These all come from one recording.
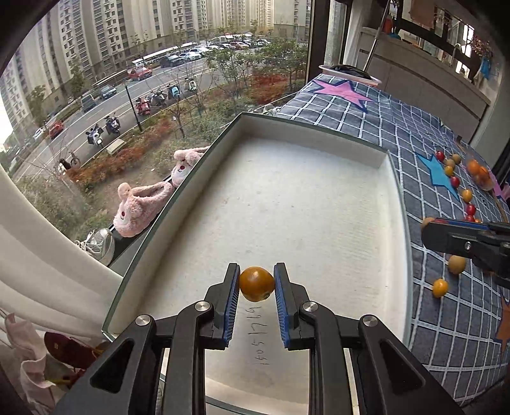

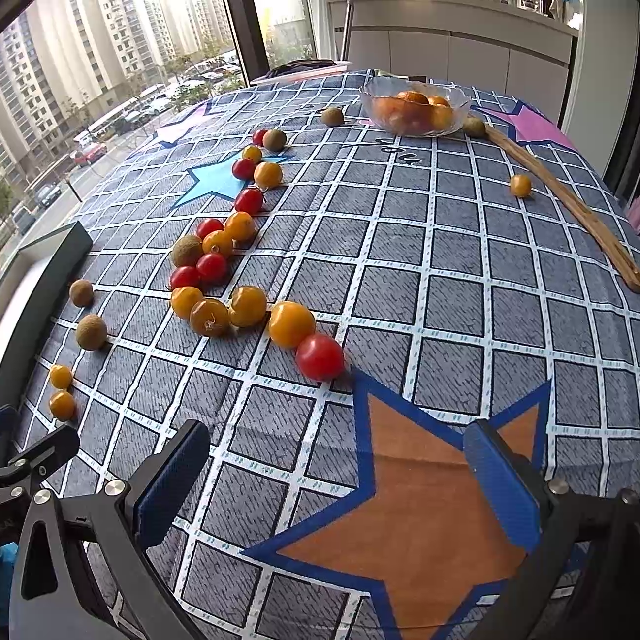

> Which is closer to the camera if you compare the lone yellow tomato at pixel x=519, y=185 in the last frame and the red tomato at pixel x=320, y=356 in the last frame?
The red tomato.
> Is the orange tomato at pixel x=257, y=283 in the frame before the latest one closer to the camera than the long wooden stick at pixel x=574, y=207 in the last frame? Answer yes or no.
Yes.
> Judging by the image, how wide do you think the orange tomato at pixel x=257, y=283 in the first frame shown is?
About 2.1 centimetres.
